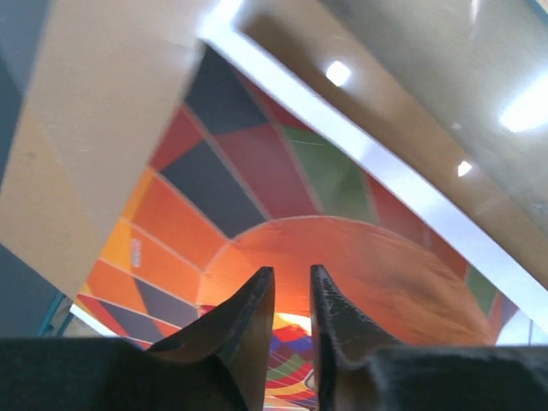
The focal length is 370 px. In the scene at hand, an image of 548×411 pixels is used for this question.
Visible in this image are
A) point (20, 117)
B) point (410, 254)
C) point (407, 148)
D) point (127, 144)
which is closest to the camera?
point (407, 148)

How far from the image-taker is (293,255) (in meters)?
0.204

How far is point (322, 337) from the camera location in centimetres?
7.6

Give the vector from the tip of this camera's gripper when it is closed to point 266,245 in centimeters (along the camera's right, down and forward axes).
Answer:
(-1.1, -0.4, 6.1)

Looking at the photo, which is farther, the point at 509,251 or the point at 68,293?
the point at 68,293

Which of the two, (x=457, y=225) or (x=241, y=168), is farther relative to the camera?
(x=241, y=168)

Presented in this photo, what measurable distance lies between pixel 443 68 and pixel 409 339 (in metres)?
0.144

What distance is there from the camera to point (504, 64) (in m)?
0.149

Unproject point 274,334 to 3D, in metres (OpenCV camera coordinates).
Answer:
(0.001, 0.085, 0.244)

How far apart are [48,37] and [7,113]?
9.0cm

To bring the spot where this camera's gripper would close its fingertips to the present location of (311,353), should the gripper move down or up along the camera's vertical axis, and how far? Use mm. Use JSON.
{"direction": "down", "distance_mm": 71}

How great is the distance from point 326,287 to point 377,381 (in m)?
0.084

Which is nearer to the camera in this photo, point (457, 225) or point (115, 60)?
point (457, 225)

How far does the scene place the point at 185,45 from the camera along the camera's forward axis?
0.171 metres

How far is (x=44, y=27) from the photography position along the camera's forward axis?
19.8 centimetres

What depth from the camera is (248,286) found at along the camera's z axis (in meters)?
0.115

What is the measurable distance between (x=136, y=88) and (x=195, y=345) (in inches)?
6.22

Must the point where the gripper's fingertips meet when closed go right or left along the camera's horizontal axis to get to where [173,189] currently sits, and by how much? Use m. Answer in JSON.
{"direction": "left", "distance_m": 0.064}

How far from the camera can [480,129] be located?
0.162m

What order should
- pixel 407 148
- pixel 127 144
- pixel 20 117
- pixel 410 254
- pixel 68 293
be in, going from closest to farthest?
pixel 407 148 < pixel 410 254 < pixel 127 144 < pixel 20 117 < pixel 68 293

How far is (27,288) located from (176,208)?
224 millimetres

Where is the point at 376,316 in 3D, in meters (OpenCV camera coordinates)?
(0.058, 0.062, 0.201)

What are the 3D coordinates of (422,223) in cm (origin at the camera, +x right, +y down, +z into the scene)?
(6.8, 0.8, 16.3)

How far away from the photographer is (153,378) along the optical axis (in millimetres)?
39

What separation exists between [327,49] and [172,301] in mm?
204

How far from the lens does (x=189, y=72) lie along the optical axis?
176 millimetres

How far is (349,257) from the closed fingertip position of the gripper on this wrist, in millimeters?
53
